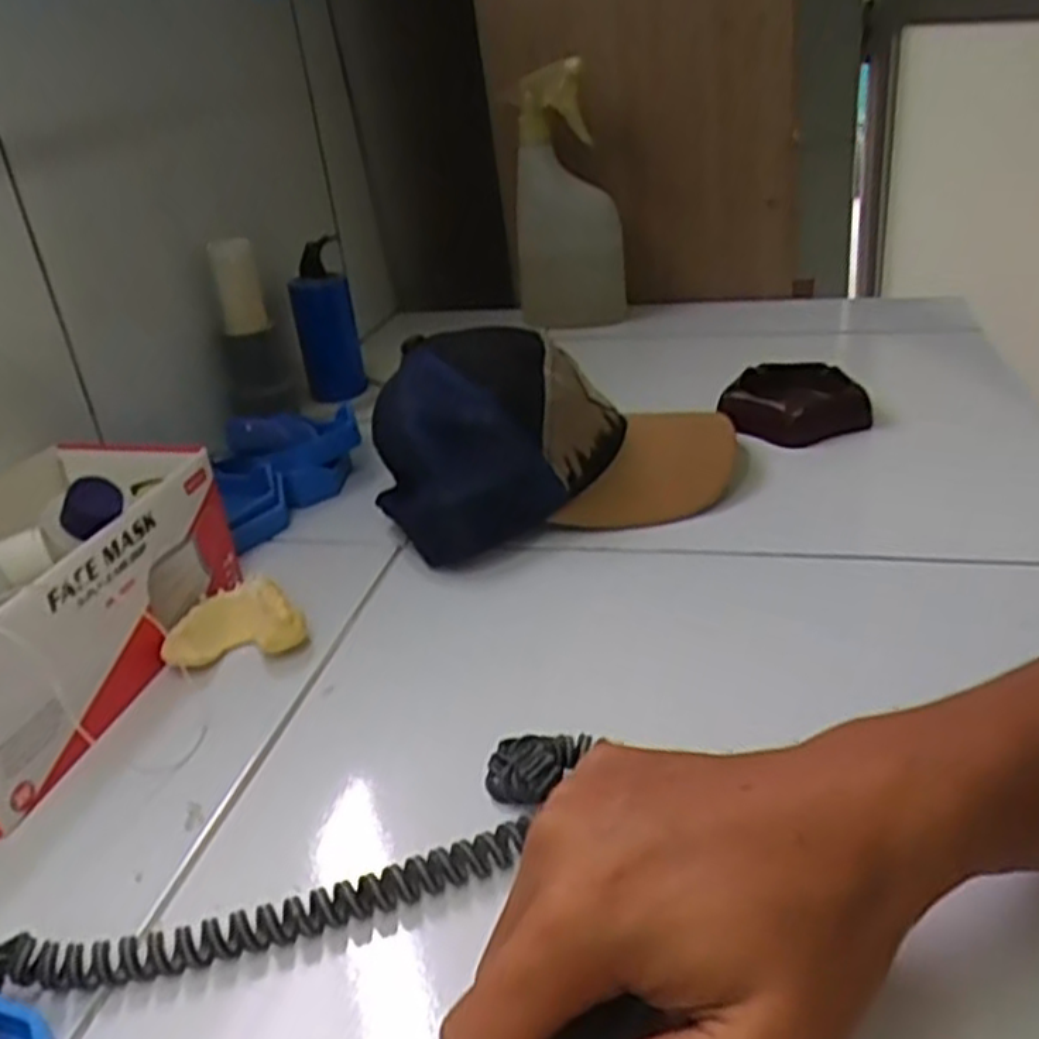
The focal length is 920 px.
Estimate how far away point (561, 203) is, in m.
0.847
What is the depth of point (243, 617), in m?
0.459
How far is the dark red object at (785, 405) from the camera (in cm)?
67.1
